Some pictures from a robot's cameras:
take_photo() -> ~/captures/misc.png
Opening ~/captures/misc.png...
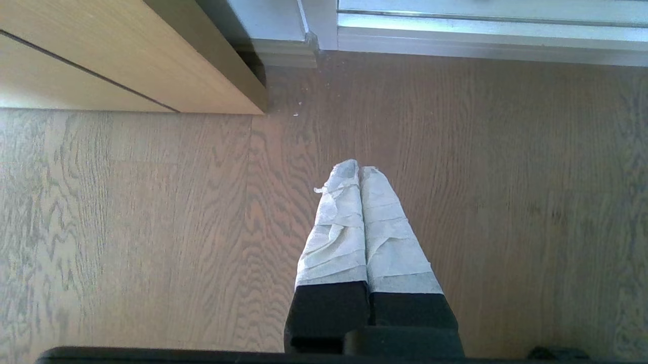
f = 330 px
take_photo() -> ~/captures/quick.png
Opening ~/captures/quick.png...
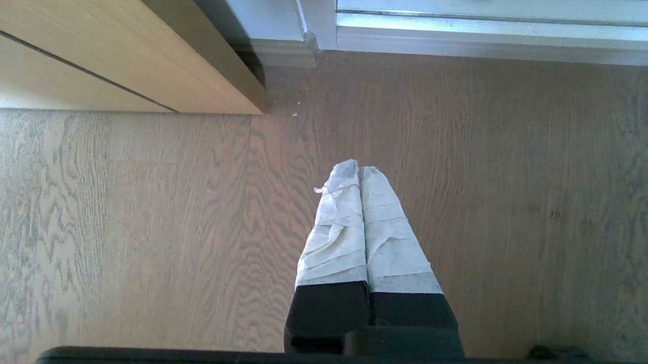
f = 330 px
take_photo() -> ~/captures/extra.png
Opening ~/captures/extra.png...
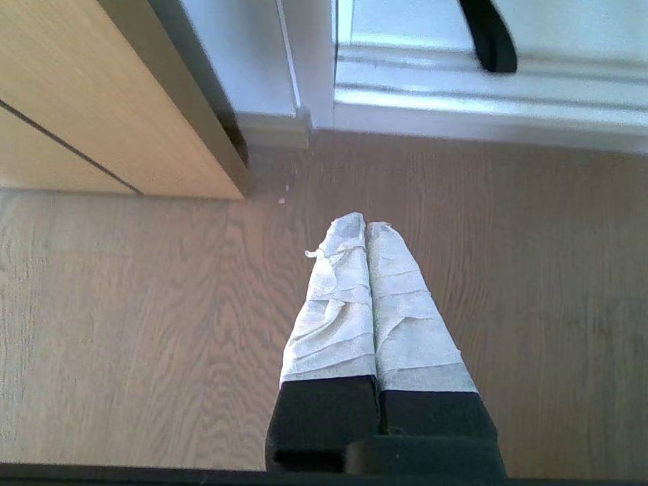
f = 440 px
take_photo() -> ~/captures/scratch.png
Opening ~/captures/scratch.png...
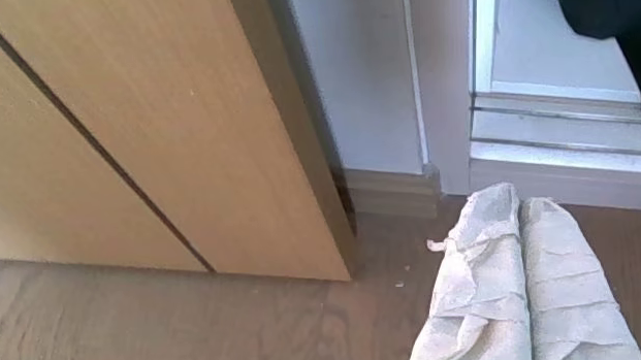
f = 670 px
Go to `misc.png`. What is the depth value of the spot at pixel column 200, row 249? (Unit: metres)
I'd say 0.602 metres.
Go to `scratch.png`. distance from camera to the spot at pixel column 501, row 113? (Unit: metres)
The spot at pixel column 501, row 113 sits about 0.756 metres away.
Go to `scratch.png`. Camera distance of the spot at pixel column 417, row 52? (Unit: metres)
About 0.574 metres.
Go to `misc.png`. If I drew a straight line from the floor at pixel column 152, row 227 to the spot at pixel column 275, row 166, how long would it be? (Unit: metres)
About 0.257 metres apart.
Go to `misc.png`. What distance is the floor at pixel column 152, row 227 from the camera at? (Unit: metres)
Looks like 0.607 metres.
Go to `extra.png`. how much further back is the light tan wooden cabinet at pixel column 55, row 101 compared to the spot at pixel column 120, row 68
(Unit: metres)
By about 0.057 metres.
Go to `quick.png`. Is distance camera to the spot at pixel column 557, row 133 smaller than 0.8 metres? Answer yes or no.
yes
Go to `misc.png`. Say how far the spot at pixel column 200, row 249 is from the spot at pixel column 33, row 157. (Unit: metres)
0.368 metres or so.
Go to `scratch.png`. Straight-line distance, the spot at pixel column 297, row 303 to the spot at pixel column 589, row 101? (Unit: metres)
Roughly 0.407 metres.
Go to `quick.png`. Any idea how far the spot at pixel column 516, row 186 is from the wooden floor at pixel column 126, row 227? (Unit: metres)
Approximately 0.714 metres.
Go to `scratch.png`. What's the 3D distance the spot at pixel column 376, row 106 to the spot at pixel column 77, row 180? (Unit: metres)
Roughly 0.264 metres in a straight line.
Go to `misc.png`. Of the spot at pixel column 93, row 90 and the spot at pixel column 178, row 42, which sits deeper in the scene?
The spot at pixel column 93, row 90 sits farther back.
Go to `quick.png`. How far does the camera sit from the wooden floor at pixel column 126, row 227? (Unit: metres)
Depth: 0.609 metres.
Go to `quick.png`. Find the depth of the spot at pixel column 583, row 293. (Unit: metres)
About 0.570 metres.
